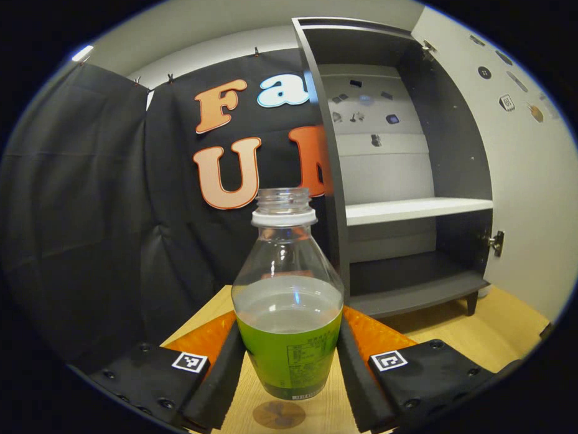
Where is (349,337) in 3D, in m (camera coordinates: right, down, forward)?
(0.034, 0.076, 0.087)

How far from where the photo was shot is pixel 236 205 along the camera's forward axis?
81.3 centimetres

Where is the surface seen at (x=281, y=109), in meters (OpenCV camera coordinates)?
(-0.032, -0.514, 0.730)

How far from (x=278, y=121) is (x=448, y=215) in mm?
738

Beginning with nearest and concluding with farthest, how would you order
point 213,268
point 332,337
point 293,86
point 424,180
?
point 332,337 → point 424,180 → point 293,86 → point 213,268

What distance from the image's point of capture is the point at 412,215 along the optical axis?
29.0 centimetres

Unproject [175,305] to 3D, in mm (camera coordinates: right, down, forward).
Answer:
(-583, 513, 803)

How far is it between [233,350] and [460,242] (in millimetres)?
603

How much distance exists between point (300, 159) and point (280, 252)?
69.9cm

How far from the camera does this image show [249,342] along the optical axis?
0.305ft

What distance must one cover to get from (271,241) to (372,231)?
51.6cm

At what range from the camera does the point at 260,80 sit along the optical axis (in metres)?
0.733

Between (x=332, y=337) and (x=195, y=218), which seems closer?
(x=332, y=337)

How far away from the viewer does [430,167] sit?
523mm

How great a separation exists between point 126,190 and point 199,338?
921 mm

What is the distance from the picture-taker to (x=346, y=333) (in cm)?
9.3

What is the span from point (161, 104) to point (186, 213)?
0.738 meters

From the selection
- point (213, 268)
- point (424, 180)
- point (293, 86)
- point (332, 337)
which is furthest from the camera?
point (213, 268)

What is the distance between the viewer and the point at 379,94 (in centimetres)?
52.9

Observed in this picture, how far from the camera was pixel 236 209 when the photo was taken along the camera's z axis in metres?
0.819

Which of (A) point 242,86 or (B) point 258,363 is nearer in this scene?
(B) point 258,363

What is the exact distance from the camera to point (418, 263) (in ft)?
1.542

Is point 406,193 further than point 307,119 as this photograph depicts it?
No
